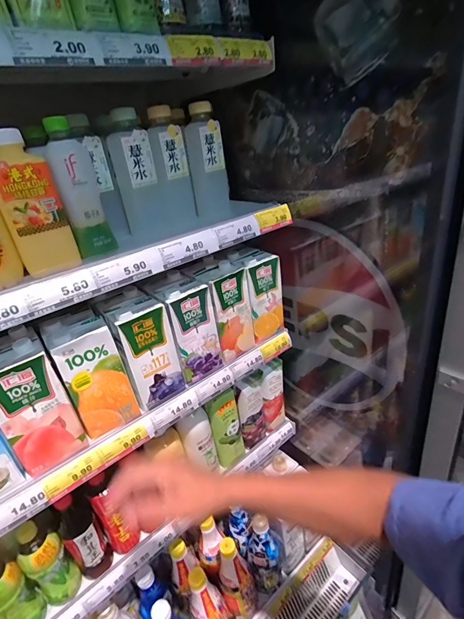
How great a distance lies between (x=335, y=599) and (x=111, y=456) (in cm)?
86.1

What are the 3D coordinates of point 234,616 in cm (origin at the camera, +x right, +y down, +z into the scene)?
(0.6, 79.2, 84.9)

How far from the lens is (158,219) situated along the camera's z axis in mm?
606

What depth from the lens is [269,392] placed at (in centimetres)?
85.5

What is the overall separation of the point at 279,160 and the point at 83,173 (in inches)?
16.01

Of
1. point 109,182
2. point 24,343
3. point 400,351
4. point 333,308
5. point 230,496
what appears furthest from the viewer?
point 333,308

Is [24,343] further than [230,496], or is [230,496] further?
[24,343]

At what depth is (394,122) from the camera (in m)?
0.500

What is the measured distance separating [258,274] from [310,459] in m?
0.608

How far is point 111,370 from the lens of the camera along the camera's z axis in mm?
554

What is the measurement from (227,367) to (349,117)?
0.516 metres

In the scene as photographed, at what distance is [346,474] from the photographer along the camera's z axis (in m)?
0.428

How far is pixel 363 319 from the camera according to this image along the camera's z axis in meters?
0.665

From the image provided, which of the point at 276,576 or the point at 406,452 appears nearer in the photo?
the point at 406,452

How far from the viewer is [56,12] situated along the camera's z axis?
1.289ft

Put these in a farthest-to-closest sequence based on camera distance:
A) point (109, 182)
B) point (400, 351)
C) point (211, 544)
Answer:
point (211, 544) → point (400, 351) → point (109, 182)

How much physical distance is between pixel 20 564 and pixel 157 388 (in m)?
0.368

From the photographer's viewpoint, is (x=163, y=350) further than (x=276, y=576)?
No

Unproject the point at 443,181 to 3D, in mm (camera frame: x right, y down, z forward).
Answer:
(291, -176, 453)

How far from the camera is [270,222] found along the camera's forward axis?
0.652m

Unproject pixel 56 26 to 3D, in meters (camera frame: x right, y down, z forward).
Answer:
(-0.211, -0.341, 0.396)

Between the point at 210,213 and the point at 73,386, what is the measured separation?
410 millimetres

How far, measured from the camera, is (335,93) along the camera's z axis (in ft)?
1.813
